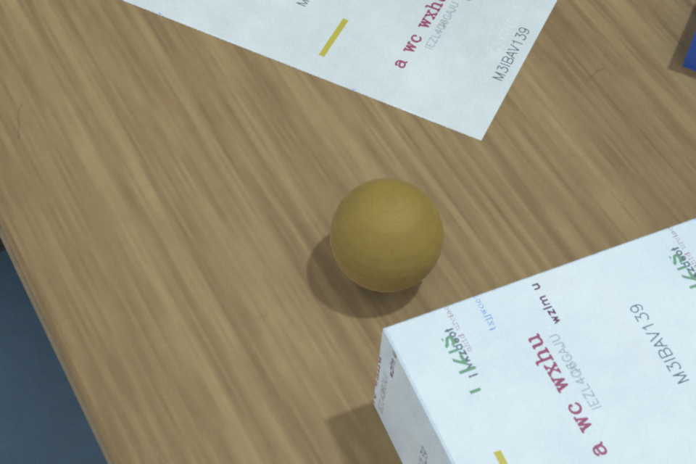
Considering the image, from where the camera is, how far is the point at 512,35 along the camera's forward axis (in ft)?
1.868

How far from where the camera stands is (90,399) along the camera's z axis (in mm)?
458

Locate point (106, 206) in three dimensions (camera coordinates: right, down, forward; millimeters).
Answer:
(-96, -10, 507)

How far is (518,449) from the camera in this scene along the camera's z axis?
0.394 meters

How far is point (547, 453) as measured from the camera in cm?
39.4

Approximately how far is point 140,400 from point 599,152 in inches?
8.51

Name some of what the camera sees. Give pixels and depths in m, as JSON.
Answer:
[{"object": "ball", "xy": [386, 235], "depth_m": 0.457}]

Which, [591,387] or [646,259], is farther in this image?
[646,259]

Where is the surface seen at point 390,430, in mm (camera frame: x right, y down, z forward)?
(15, 70, 450)

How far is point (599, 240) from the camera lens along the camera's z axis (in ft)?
1.667

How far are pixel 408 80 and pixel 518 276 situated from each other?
0.107 meters

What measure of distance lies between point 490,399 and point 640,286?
6.9 centimetres

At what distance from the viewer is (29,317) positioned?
1220 millimetres

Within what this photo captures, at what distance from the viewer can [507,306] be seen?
0.424 m

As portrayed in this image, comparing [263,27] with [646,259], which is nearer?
[646,259]

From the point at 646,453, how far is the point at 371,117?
20.3 cm

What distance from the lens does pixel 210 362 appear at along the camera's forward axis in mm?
469

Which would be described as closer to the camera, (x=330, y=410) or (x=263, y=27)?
(x=330, y=410)
